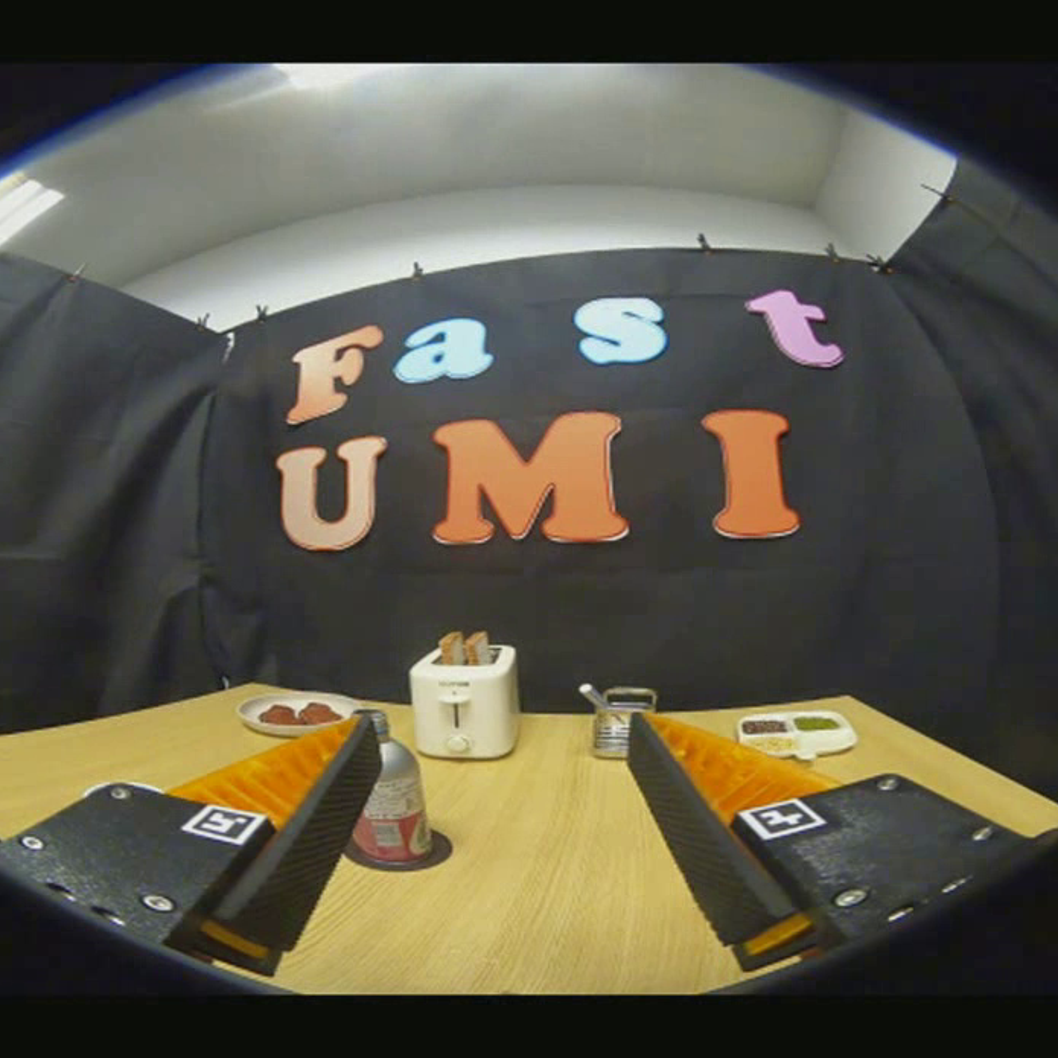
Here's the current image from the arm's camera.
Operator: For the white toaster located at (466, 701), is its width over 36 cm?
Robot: No.
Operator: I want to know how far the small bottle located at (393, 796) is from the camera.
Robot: 38 cm.
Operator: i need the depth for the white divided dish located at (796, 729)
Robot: 62 cm.
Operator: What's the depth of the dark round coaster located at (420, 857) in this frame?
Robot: 40 cm.
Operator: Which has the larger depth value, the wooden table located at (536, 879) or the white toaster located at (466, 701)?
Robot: The white toaster.
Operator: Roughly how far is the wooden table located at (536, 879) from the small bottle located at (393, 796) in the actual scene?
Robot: 16 cm.
